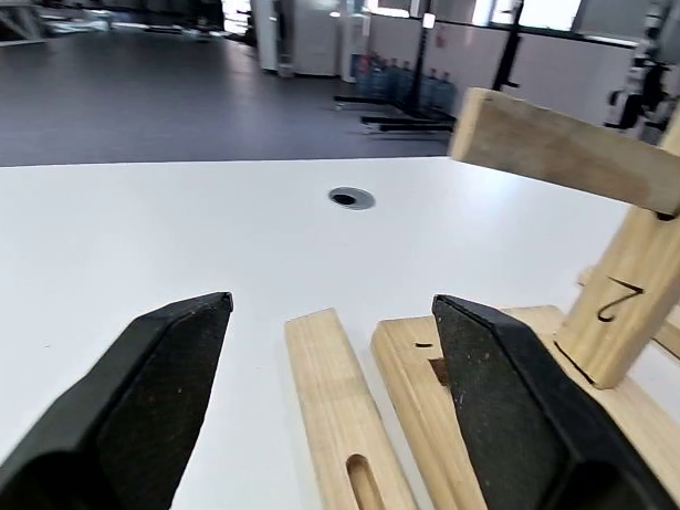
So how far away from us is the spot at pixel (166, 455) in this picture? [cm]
~6.3 cm
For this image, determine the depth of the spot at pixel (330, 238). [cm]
~33.6 cm
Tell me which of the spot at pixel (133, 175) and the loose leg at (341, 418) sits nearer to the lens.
the loose leg at (341, 418)
